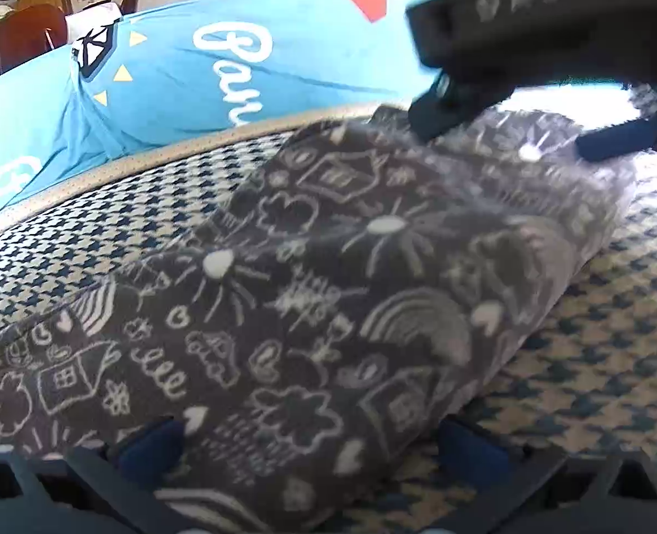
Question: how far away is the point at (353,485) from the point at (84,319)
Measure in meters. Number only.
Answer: 0.167

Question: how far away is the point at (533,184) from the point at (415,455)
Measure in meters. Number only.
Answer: 0.167

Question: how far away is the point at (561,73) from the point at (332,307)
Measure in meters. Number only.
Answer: 0.120

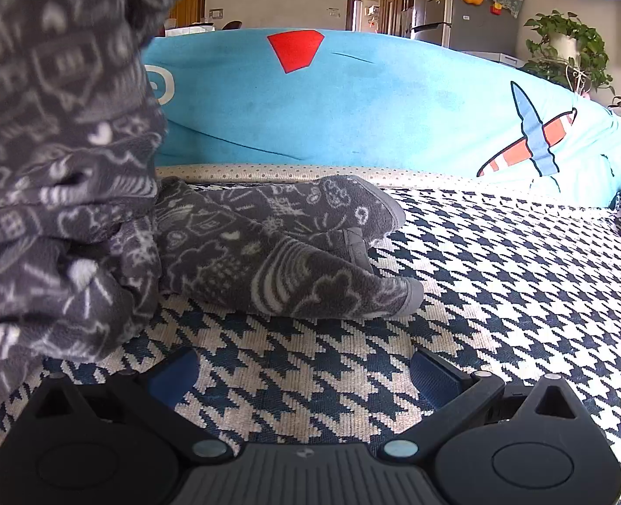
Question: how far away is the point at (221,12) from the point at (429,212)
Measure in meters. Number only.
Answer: 4.110

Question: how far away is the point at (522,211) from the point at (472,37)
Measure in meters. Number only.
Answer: 1.992

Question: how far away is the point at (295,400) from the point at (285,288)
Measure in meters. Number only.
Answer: 0.052

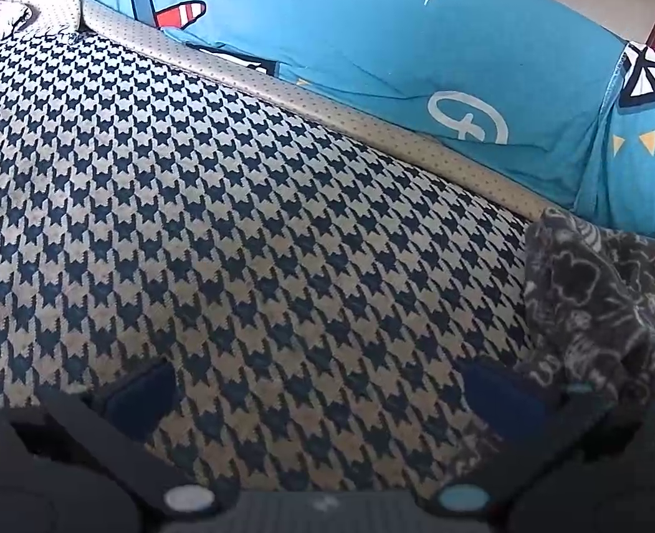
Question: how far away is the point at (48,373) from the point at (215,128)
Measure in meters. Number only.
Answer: 0.235

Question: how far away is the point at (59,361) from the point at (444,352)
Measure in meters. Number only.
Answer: 0.213

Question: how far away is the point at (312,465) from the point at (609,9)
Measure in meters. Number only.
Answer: 4.059

